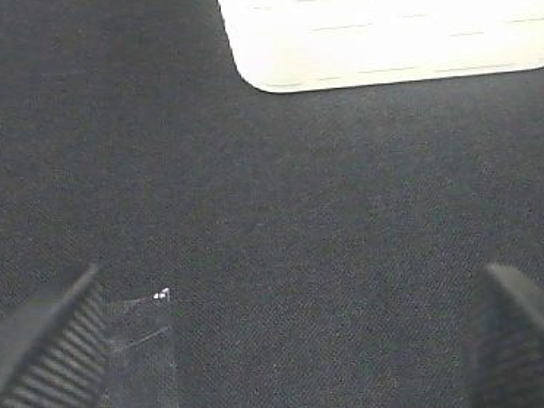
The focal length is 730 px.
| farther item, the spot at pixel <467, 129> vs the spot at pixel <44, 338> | the spot at pixel <467, 129> |
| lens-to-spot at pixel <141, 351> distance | 37.5 cm |
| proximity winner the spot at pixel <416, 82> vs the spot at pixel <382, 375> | the spot at pixel <382, 375> |
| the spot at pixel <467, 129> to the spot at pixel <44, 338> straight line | 37.2 cm |
